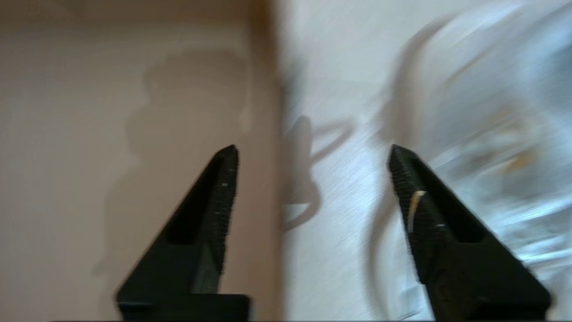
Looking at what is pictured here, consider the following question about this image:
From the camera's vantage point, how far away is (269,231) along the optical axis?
0.261 metres

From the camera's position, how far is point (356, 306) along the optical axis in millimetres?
264

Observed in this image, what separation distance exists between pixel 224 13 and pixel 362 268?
0.249 meters

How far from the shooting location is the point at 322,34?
247 mm

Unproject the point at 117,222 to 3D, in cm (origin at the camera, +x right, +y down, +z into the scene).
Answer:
(-14.5, 5.3, 25.7)

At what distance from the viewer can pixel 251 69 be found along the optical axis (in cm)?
24.9

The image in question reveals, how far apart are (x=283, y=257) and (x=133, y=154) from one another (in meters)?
0.157

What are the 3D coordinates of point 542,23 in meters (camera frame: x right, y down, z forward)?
(0.211, -0.113, 0.240)

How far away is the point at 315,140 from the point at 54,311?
0.277 metres

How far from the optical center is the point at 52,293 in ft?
0.862

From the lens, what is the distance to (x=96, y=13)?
0.246 metres

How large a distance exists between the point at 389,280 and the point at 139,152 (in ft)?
0.805

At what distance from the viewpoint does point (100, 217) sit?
0.842 ft

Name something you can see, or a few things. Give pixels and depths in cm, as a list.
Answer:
- box wall [266, 112]: 25.3 cm
- blurred shoes [499, 135]: 25.0 cm

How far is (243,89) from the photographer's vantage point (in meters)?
0.251
